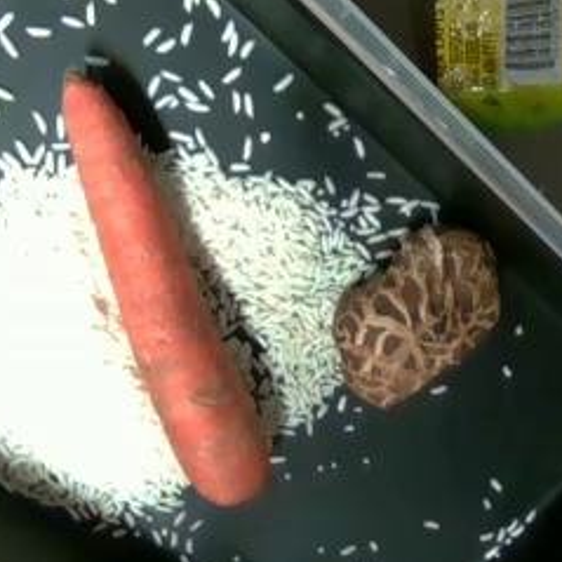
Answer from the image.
[request] Turn this picture through a full turn: is the carrot near [163, 297] then on the left or right of it?
[reply] left
[request] Turning the picture a quarter turn clockwise, is the carrot near [163, 297] then below or above the wrapper near [527, 15]?
[reply] above
[request] Which side of the frame should the arm head for if it wants to touch the wrapper near [527, 15]: left or right?
[reply] right
